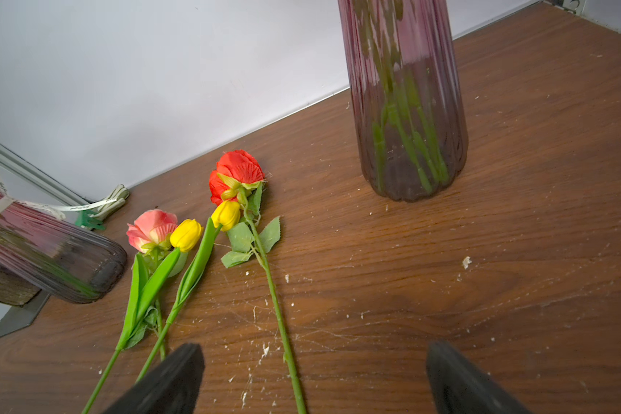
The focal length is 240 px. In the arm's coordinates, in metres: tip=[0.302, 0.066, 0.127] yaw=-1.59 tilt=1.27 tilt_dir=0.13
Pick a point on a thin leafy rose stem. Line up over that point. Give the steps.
Thin leafy rose stem: pixel (260, 252)
Where the gripper would land: (376, 407)
Gap right in the image ≈ -0.105 m
Gap up in the image ≈ 0.148 m
Image right, in the arm's axes = (cos(yaw), sin(yaw)) = (cos(-1.59), sin(-1.59)) = (-0.019, -1.000)
Image up, in the arm's axes = (-sin(yaw), cos(yaw)) = (1.000, -0.019)
Move = gap right * image right + gap up * image up = -0.105 * (-0.019, -1.000) + 0.148 * (1.000, -0.019) = (0.150, 0.102) m
Target = tip + move = (0.302, 0.066) + (0.150, 0.102) = (0.452, 0.168) m
Length of the move = sqrt(0.150^2 + 0.102^2) = 0.181 m
Lined up to begin with (within 0.02 m)? 0.181 >= 0.02, so no
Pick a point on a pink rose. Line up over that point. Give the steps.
Pink rose: pixel (153, 225)
Where the gripper would land: (376, 407)
Gap right in the image ≈ -0.283 m
Gap up in the image ≈ 0.225 m
Image right, in the arm's axes = (cos(yaw), sin(yaw)) = (cos(-1.59), sin(-1.59)) = (-0.019, -1.000)
Image up, in the arm's axes = (-sin(yaw), cos(yaw)) = (1.000, -0.019)
Move = gap right * image right + gap up * image up = -0.283 * (-0.019, -1.000) + 0.225 * (1.000, -0.019) = (0.230, 0.279) m
Target = tip + move = (0.302, 0.066) + (0.230, 0.279) = (0.532, 0.345) m
Length of the move = sqrt(0.230^2 + 0.279^2) = 0.362 m
Lined up to begin with (within 0.02 m)? 0.362 >= 0.02, so no
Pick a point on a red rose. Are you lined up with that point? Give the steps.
Red rose: pixel (238, 168)
Where the gripper would land: (376, 407)
Gap right in the image ≈ -0.131 m
Gap up in the image ≈ 0.271 m
Image right, in the arm's axes = (cos(yaw), sin(yaw)) = (cos(-1.59), sin(-1.59)) = (-0.019, -1.000)
Image up, in the arm's axes = (-sin(yaw), cos(yaw)) = (1.000, -0.019)
Move = gap right * image right + gap up * image up = -0.131 * (-0.019, -1.000) + 0.271 * (1.000, -0.019) = (0.273, 0.126) m
Target = tip + move = (0.302, 0.066) + (0.273, 0.126) = (0.575, 0.192) m
Length of the move = sqrt(0.273^2 + 0.126^2) = 0.301 m
Lined up (within 0.02 m)? 0.301 >= 0.02, so no
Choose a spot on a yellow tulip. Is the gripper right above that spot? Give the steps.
Yellow tulip: pixel (185, 237)
Where the gripper would land: (376, 407)
Gap right in the image ≈ -0.216 m
Gap up in the image ≈ 0.188 m
Image right, in the arm's axes = (cos(yaw), sin(yaw)) = (cos(-1.59), sin(-1.59)) = (-0.019, -1.000)
Image up, in the arm's axes = (-sin(yaw), cos(yaw)) = (1.000, -0.019)
Move = gap right * image right + gap up * image up = -0.216 * (-0.019, -1.000) + 0.188 * (1.000, -0.019) = (0.192, 0.212) m
Target = tip + move = (0.302, 0.066) + (0.192, 0.212) = (0.494, 0.278) m
Length of the move = sqrt(0.192^2 + 0.212^2) = 0.286 m
Lined up (within 0.02 m)? 0.286 >= 0.02, so no
